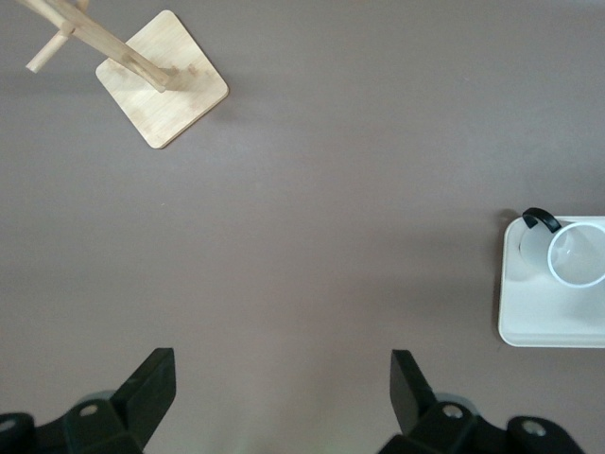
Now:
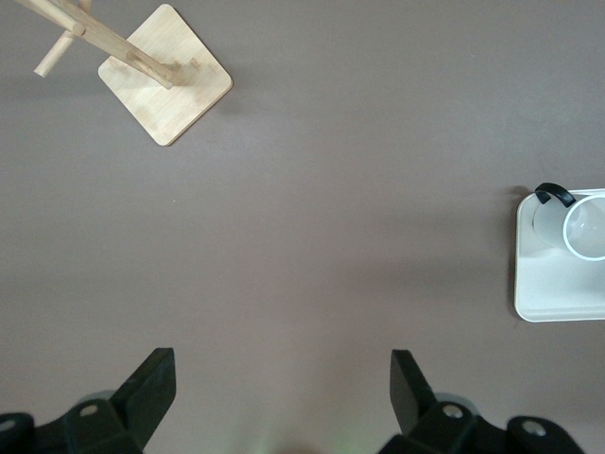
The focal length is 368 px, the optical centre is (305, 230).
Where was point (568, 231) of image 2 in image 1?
[553, 256]
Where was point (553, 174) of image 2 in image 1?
[541, 199]
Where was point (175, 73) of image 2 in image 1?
[172, 77]
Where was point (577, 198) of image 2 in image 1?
[562, 224]
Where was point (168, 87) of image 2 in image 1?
[161, 90]
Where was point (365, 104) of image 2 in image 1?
[358, 119]
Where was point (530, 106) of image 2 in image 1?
[521, 131]
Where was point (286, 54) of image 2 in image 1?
[283, 66]
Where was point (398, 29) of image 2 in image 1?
[394, 49]
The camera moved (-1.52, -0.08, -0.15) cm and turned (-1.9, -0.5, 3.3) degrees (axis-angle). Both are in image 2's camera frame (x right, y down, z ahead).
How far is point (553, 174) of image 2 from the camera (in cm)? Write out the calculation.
Match in image 1: (541, 199)
Lens distortion: small
With the camera's turn undone = (541, 199) rotated by (1.9, 0.5, -3.3) degrees = (544, 173)
Shift in x = 544 - 553 = -9 px, too small to triangulate
Depth ~ 59.2 cm
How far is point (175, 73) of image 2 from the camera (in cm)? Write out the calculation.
Match in image 1: (172, 77)
Lens distortion: small
With the camera's turn undone = (172, 77) rotated by (1.9, 0.5, -3.3) degrees = (165, 71)
Shift in x = 165 - 175 = -10 px
Pixels from centre = 165 - 305 = -140 px
Depth = (focal length * move right - pixels from centre * move ahead) / shift = (368 * (-1.52) - (-140) * (-0.15)) / (-10) = (-559.36 - 21) / (-10) = -580.36 / (-10) = 58.0 cm
